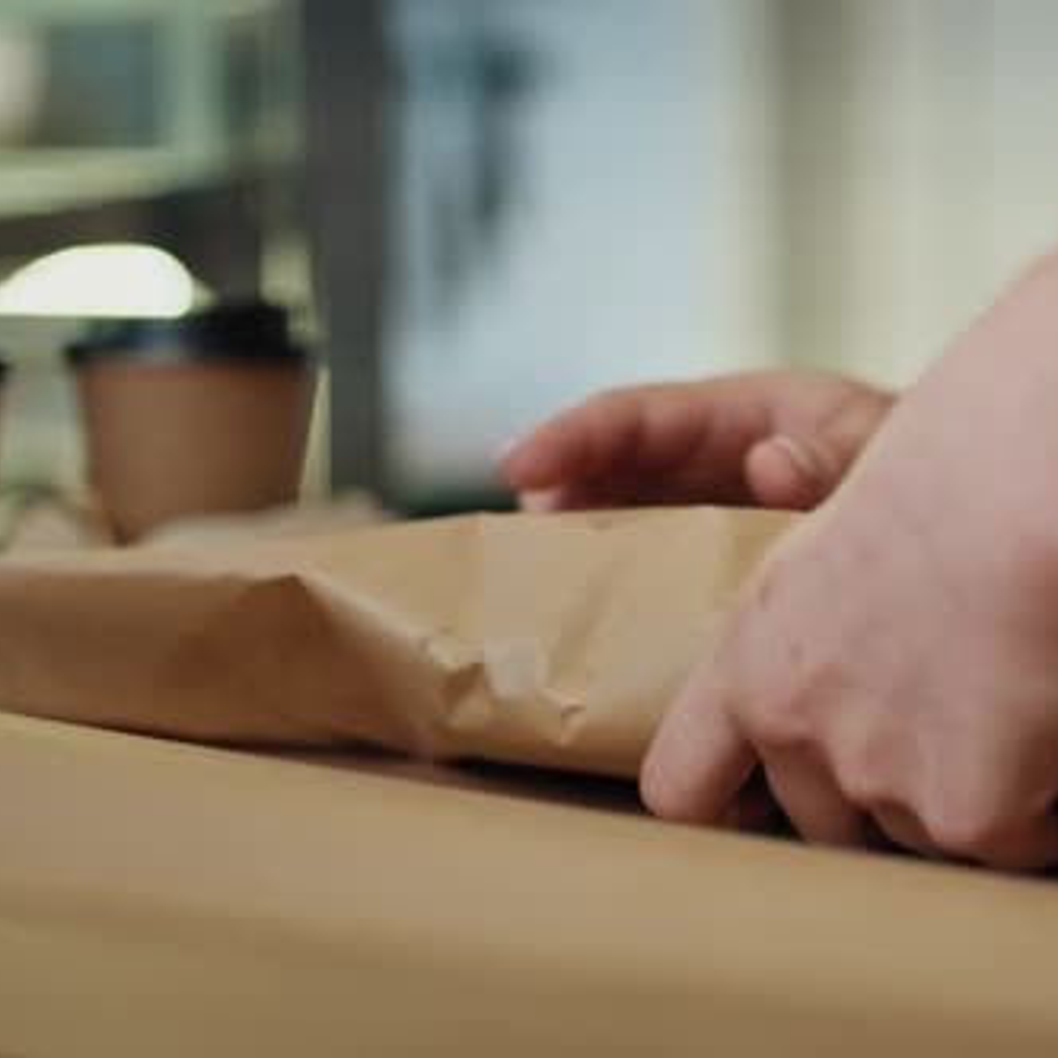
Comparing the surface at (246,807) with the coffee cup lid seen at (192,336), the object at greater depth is the coffee cup lid seen at (192,336).
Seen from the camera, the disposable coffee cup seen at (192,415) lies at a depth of 1.041m.
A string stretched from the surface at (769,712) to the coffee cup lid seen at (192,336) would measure 0.536m.
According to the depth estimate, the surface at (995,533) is 0.532m from the camera.
